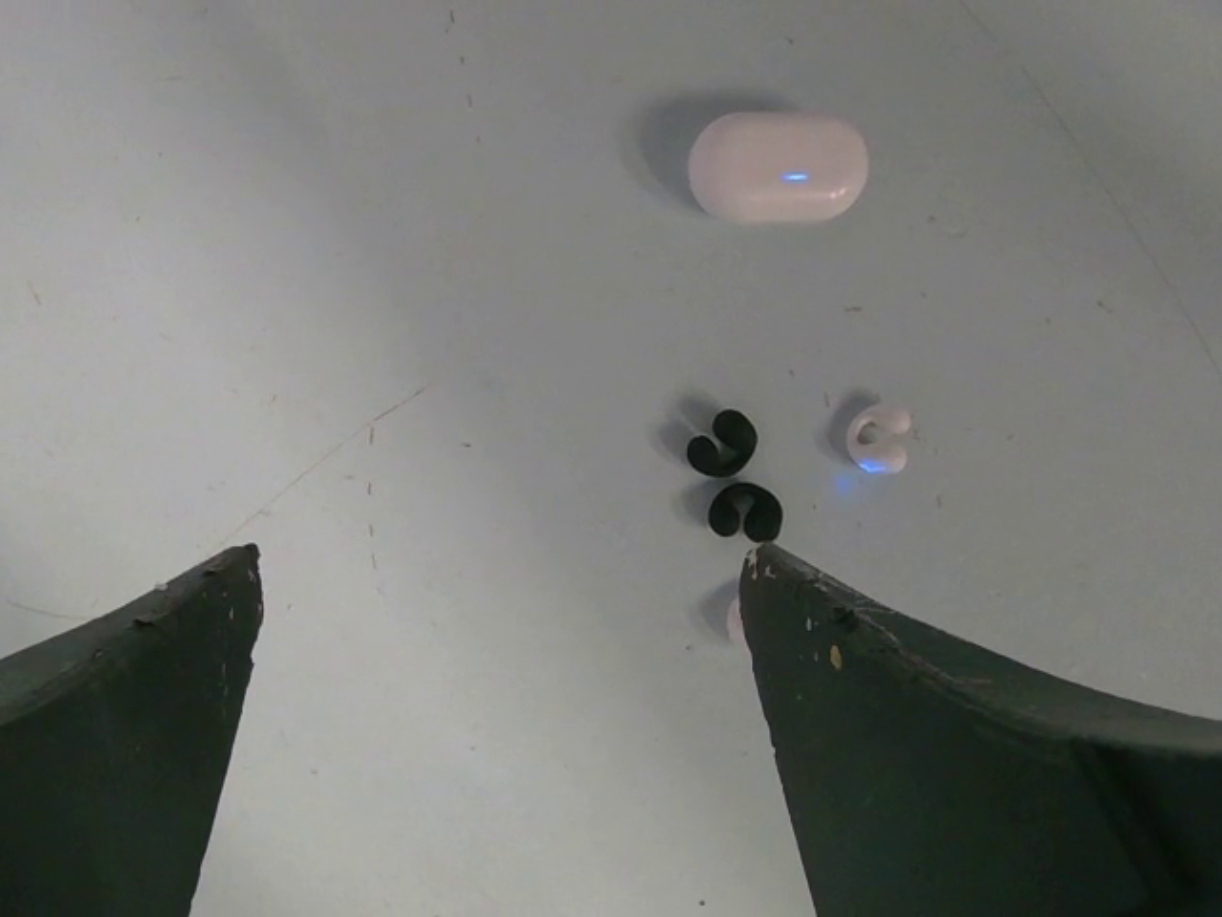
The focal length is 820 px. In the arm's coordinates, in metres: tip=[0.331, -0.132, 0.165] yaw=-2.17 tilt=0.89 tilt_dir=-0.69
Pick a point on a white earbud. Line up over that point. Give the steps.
White earbud: pixel (879, 425)
Where the gripper would land: (459, 518)
Error right in the picture: about 0.163 m
Error up in the picture: about 0.034 m
Picture right, in the arm's axes = (cos(yaw), sin(yaw)) = (cos(-2.17), sin(-2.17)) = (-0.564, -0.826)
Picture up, in the arm's axes = (-sin(yaw), cos(yaw)) = (0.826, -0.564)
Move = error right * picture right + error up * picture up = 0.163 * (-0.564, -0.826) + 0.034 * (0.826, -0.564) = (-0.064, -0.154) m
Goal = tip + move = (0.331, -0.132) + (-0.064, -0.154) = (0.267, -0.286) m
Length of the move = sqrt((-0.064)^2 + (-0.154)^2) = 0.167 m
Lined up already (within 0.02 m)? 0.167 >= 0.02, so no
